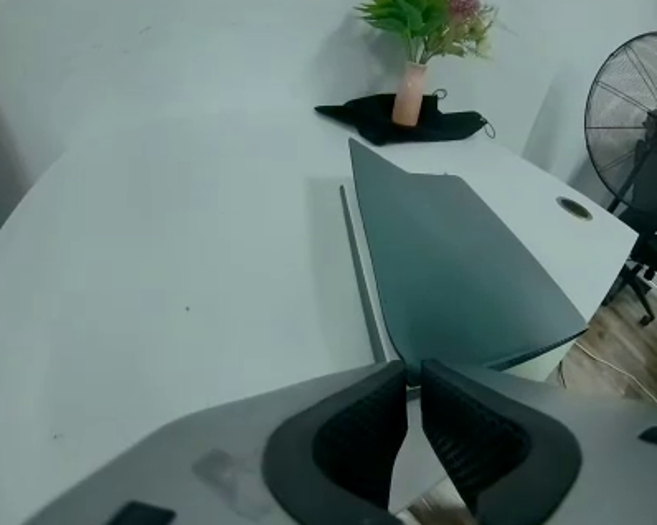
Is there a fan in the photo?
Yes, there is a fan with a dark round cage on the right side.
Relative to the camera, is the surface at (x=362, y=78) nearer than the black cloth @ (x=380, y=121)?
no
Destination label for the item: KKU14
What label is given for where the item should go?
KKU14
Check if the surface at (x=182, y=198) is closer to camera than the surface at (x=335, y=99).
yes
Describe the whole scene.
A gripper with two dark fingers is over a white table, close to a thin, partly open grey object that looks like a laptop. Behind it, a pink vase of flowers and leaves stands by a black cloth item near a pale wall. A fan and part of a wheeled chair are on the right, above a wood-look floor.
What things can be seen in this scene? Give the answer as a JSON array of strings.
["white table", "vase with flowers and leaves", "black cloth item", "thin grey laptop-like object", "fan", "gripper fingers", "wheeled chair base", "cable"]
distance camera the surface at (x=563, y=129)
0.789 m
